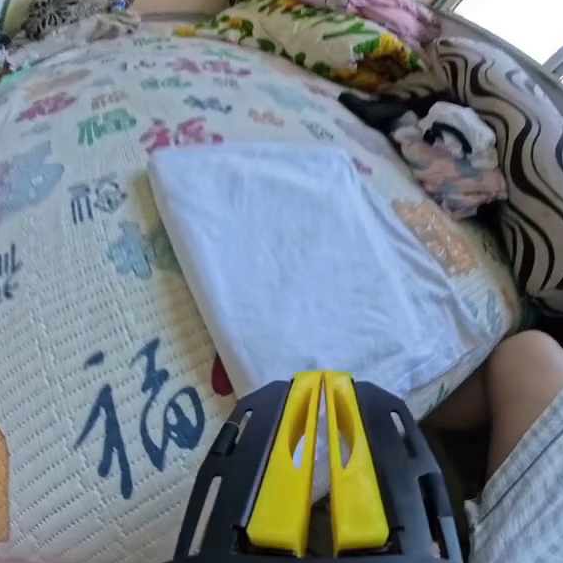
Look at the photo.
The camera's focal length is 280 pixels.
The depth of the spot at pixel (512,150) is sixteen inches.
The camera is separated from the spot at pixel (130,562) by four inches.
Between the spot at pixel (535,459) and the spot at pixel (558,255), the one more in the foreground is the spot at pixel (535,459).
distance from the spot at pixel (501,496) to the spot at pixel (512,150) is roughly twenty-two inches
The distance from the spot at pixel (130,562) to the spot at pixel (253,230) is nine inches.
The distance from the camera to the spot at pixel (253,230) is nine inches.
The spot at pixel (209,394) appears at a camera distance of six inches.
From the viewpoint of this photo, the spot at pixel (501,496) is six inches away.
